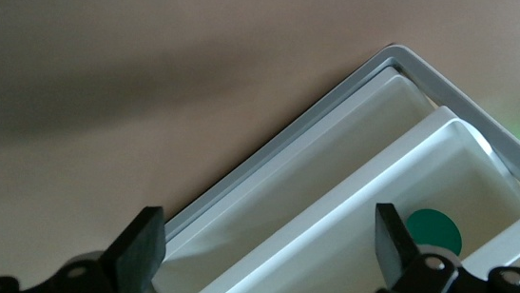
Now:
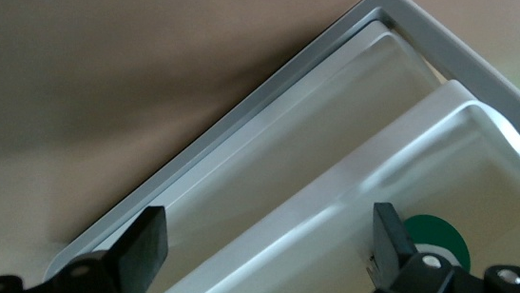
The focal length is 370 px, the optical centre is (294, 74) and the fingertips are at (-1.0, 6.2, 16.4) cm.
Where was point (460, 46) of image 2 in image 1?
[449, 84]
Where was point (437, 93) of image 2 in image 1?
[433, 115]
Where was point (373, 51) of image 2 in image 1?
[387, 89]
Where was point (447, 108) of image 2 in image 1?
[440, 124]
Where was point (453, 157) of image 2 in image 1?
[447, 163]
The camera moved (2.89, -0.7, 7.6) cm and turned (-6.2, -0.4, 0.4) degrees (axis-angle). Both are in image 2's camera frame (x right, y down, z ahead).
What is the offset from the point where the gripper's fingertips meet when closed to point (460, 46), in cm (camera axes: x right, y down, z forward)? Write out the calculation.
In image 1: (449, 84)
Lens distortion: small
Without the rotation = (449, 84) rotated by (6.2, 0.4, -0.4) degrees = (452, 43)
Parallax in x = 452 - 460 = -8 px, too small to triangulate
Depth ~ 17.1 cm
Right of the camera = (x - centre x) * depth / focal length = (460 - 294) * 17.1 / 370 = 7.7 cm
Down from the camera = (y - centre y) * depth / focal length = (46 - 74) * 17.1 / 370 = -1.3 cm
Offset = (right, down, depth) - fingertips = (7.7, -1.3, 17.1) - (-1.0, 6.2, 16.4) = (8.7, -7.5, 0.7) cm
Would the fingertips close on that exact spot? no
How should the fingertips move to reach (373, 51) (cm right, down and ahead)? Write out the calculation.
In image 1: (387, 89)
Lens distortion: small
Without the rotation = (387, 89) rotated by (6.2, 0.4, -0.4) degrees = (390, 48)
Parallax in x = 390 - 373 = 17 px
Pixels from centre = 390 - 294 = 96 px
Depth = (focal length * move right - pixels from centre * move ahead) / parallax = (370 * 2.89 - 96 * 7.6) / 17 = (1069.3 - 729.6) / 17 = 339.7 / 17 = 20.0 cm
Right of the camera = (x - centre x) * depth / focal length = (373 - 294) * 20.0 / 370 = 4.3 cm
Down from the camera = (y - centre y) * depth / focal length = (51 - 74) * 20.0 / 370 = -1.2 cm
Offset = (right, down, depth) - fingertips = (4.3, -1.2, 20.0) - (-1.0, 6.2, 16.4) = (5.3, -7.4, 3.6) cm
Would the fingertips close on that exact spot? no
